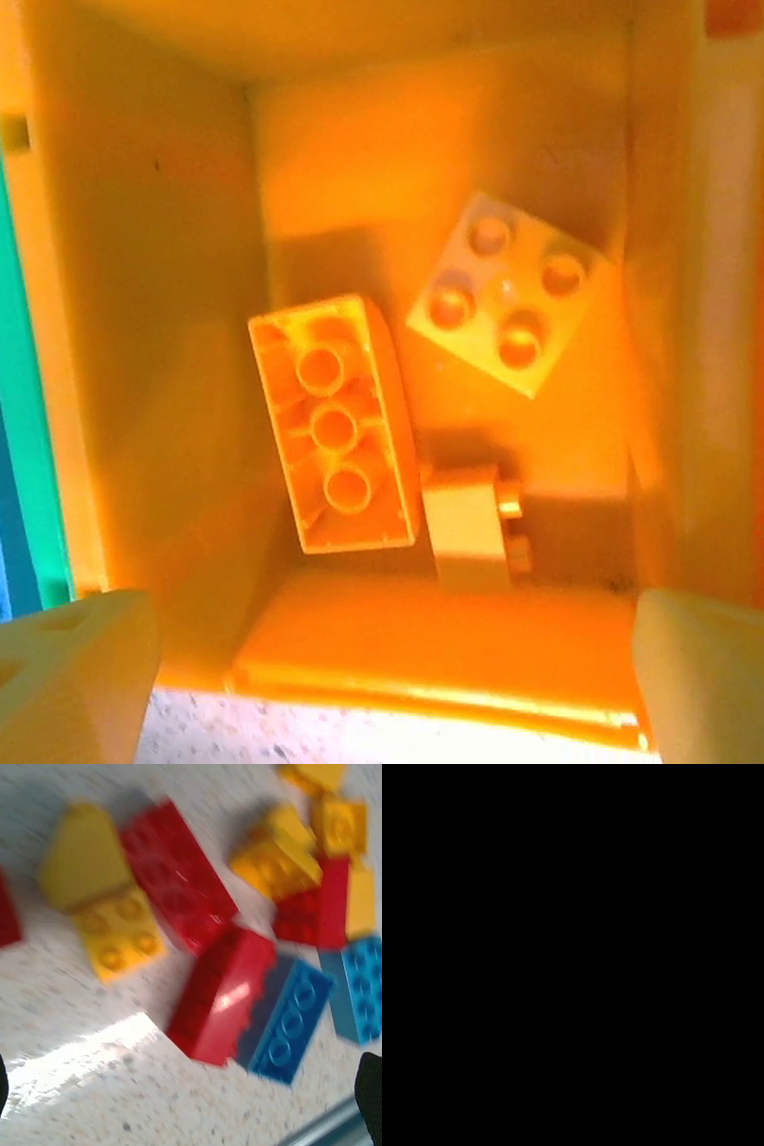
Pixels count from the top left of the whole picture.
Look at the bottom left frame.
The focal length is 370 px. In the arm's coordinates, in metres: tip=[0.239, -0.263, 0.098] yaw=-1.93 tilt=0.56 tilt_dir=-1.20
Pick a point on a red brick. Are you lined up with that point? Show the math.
Red brick: pixel (219, 992)
Where the gripper would land: (102, 992)
Gap right in the picture ≈ 0.045 m
Gap up in the picture ≈ 0.002 m
Picture right, in the arm's axes = (cos(yaw), sin(yaw)) = (cos(-1.93), sin(-1.93)) = (-0.352, -0.936)
Picture up, in the arm's axes = (-sin(yaw), cos(yaw)) = (0.936, -0.352)
Move = gap right × picture right + gap up × picture up = 0.045 × (-0.352, -0.936) + 0.002 × (0.936, -0.352) = (-0.014, -0.043) m
New position = tip + move = (0.239, -0.263) + (-0.014, -0.043) = (0.225, -0.306) m
Length of the move = √((-0.014)² + (-0.043)²) = 0.045 m
Lined up (within 0.02 m)? 0.045 ≥ 0.02, so no
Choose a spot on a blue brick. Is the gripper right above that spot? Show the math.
Blue brick: pixel (285, 1016)
Where the gripper would land: (102, 992)
Gap right in the picture ≈ 0.089 m
Gap up in the picture ≈ -0.017 m
Picture right, in the arm's axes = (cos(yaw), sin(yaw)) = (cos(-1.93), sin(-1.93)) = (-0.352, -0.936)
Picture up, in the arm's axes = (-sin(yaw), cos(yaw)) = (0.936, -0.352)
Move = gap right × picture right + gap up × picture up = 0.089 × (-0.352, -0.936) + (-0.017) × (0.936, -0.352) = (-0.047, -0.077) m
New position = tip + move = (0.239, -0.263) + (-0.047, -0.077) = (0.192, -0.340) m
Length of the move = √((-0.047)² + (-0.077)²) = 0.090 m
Lined up (within 0.02 m)? 0.090 ≥ 0.02, so no
